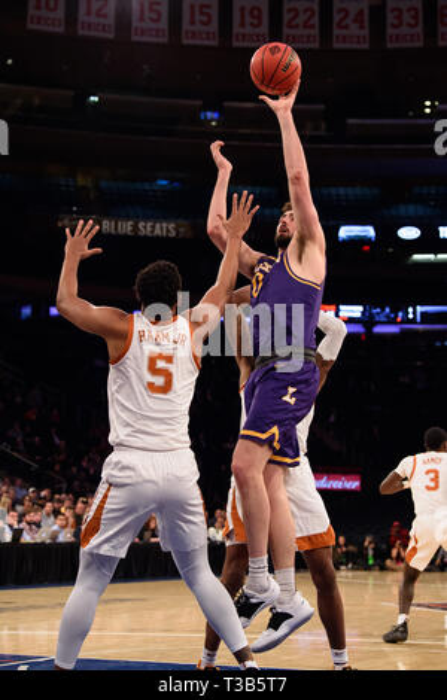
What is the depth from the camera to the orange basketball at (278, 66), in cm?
533.2
